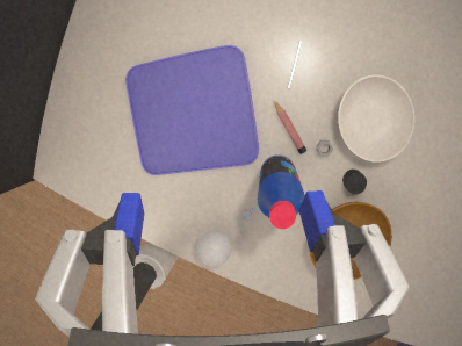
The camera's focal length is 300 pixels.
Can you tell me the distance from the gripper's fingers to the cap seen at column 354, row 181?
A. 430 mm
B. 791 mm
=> A
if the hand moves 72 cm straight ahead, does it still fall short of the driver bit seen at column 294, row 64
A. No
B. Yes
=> A
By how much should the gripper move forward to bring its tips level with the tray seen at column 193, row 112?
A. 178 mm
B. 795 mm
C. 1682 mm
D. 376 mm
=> D
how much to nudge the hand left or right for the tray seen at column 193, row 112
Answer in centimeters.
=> left: 1.2 cm
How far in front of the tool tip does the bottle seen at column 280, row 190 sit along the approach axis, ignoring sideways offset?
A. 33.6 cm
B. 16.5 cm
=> B
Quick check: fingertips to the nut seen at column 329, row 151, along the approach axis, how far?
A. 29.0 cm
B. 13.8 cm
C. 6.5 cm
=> A
